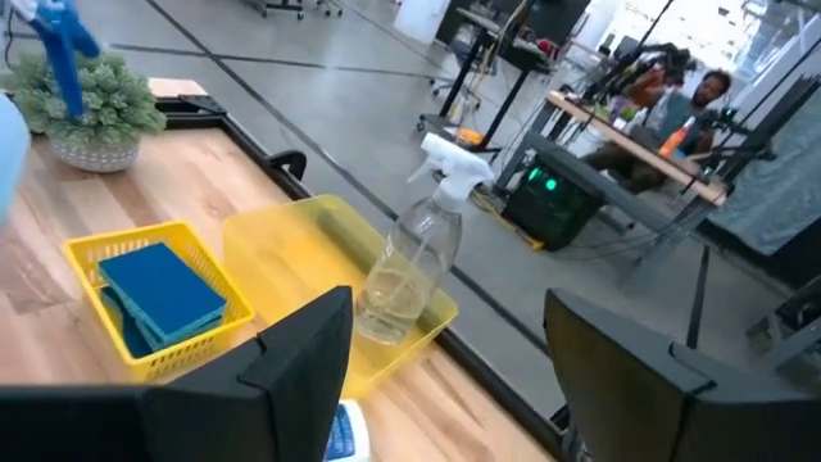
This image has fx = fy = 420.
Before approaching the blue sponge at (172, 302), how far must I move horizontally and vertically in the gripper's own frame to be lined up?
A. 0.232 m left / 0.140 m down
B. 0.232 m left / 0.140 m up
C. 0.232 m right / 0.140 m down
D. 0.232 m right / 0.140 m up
A. 0.232 m left / 0.140 m down
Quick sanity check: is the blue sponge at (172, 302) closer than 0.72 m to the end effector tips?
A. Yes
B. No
A. Yes
